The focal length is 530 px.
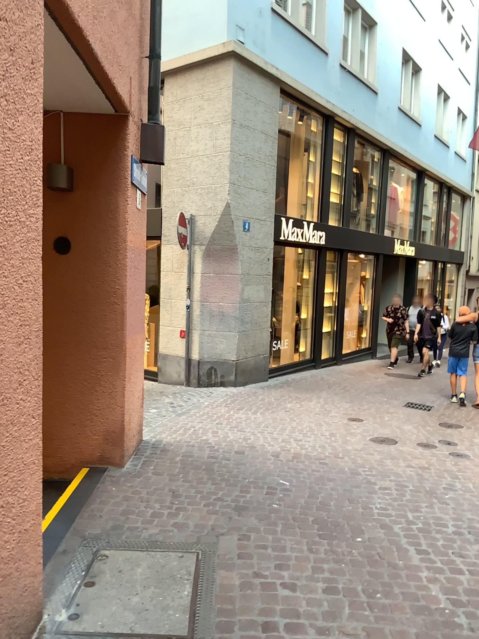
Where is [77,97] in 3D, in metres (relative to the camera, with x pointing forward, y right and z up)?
(3.57, -1.08, 1.45)

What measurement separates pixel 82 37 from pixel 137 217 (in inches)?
70.7

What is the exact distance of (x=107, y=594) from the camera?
247 centimetres

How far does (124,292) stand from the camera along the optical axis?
171 inches

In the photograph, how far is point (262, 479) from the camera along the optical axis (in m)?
4.13

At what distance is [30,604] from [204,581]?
838 millimetres

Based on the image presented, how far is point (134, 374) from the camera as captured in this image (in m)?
4.74

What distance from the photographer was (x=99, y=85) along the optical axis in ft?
10.7

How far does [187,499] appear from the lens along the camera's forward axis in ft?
12.0

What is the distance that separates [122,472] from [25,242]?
105 inches

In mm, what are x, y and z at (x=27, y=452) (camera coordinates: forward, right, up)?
(1944, -772, -509)

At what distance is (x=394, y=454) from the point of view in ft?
16.2

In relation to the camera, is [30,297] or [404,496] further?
[404,496]

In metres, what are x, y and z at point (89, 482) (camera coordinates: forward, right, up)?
(3.85, -1.08, -1.23)

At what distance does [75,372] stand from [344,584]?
8.22 feet

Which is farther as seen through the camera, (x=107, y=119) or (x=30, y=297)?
(x=107, y=119)

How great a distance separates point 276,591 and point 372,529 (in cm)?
99

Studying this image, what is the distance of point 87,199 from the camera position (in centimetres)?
404

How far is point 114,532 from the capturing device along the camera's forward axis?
3.09 m

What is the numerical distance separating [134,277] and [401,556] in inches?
115
